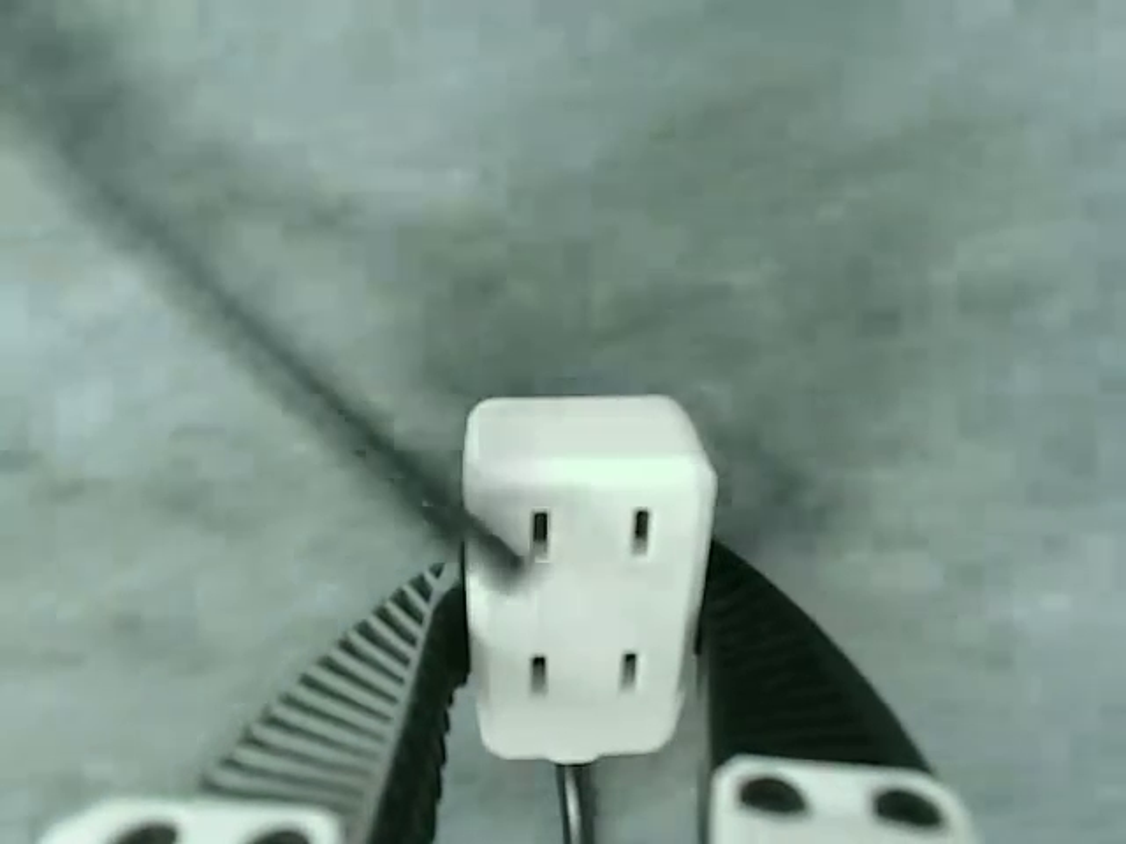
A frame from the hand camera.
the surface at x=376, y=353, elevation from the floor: 0.0 cm
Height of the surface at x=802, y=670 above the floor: 3.7 cm
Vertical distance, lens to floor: 11.0 cm
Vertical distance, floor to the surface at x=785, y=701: 4.3 cm
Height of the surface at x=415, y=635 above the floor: 2.6 cm
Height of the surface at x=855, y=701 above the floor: 4.3 cm
